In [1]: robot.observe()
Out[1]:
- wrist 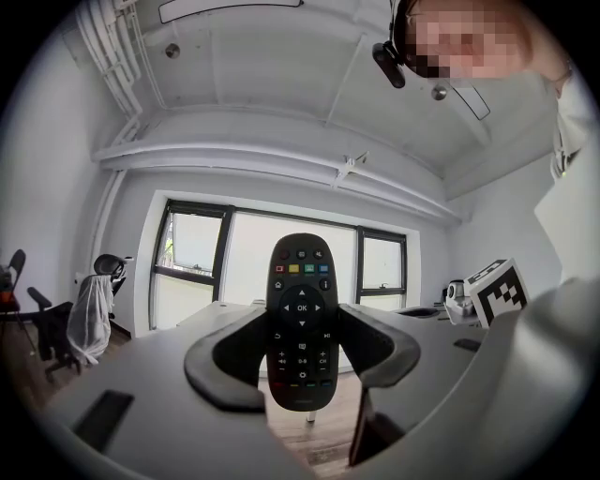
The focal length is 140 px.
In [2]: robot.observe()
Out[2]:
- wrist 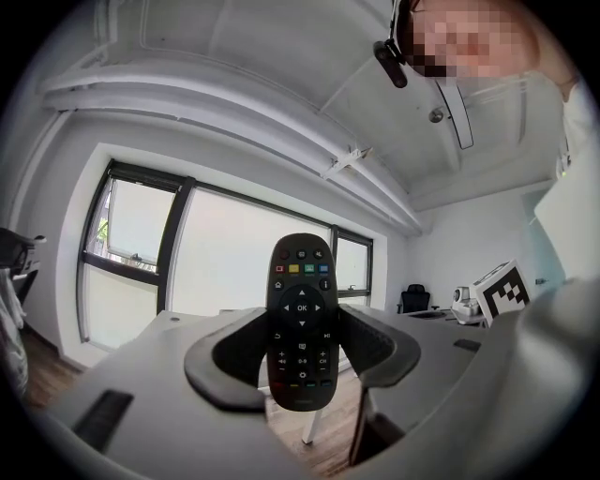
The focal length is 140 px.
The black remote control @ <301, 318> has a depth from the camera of 0.10 m.
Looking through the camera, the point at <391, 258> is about 2.02 m away.
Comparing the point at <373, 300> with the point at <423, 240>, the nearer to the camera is the point at <373, 300>.
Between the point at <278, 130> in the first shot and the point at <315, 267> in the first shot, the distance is 1.92 m.
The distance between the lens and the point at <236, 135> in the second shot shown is 0.86 m.
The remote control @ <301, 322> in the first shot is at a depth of 0.10 m.
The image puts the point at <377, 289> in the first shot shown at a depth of 1.74 m.
